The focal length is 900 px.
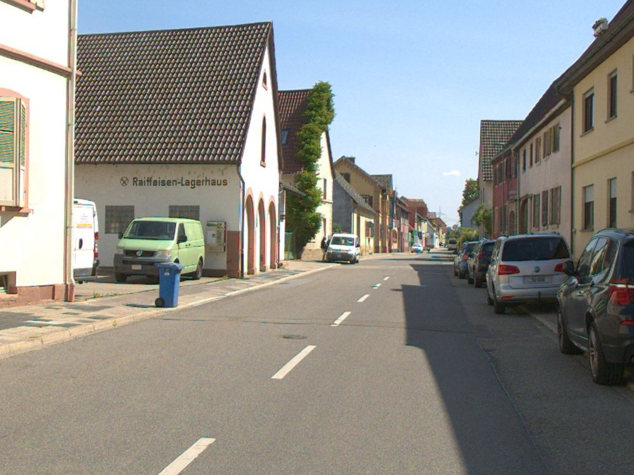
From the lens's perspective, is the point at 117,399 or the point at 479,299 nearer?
the point at 117,399

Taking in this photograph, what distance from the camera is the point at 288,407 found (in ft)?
27.1

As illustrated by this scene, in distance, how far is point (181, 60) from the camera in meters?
37.1

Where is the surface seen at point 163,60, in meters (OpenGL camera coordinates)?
(-6.38, 7.03, -37.27)

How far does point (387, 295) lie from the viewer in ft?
82.0

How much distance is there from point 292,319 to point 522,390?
7.84m

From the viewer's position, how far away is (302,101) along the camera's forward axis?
61.4m

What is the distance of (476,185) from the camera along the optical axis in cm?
7925

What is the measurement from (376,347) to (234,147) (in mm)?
19847

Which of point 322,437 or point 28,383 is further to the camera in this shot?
point 28,383

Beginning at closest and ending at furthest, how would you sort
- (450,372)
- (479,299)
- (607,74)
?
1. (450,372)
2. (479,299)
3. (607,74)

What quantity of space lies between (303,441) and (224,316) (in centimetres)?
1069

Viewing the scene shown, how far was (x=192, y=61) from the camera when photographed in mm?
36812

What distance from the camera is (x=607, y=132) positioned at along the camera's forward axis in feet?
89.7

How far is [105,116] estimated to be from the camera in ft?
115

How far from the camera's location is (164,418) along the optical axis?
753 cm

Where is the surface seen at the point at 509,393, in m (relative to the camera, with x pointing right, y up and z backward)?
(1.96, -1.52, -9.39)

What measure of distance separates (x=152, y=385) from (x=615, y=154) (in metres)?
20.3

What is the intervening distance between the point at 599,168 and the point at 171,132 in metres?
15.0

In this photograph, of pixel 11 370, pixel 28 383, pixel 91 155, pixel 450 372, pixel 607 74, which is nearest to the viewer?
pixel 28 383

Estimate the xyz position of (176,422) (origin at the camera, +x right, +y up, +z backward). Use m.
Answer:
(-1.15, -1.44, -7.36)

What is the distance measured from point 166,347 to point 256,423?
5.20 meters
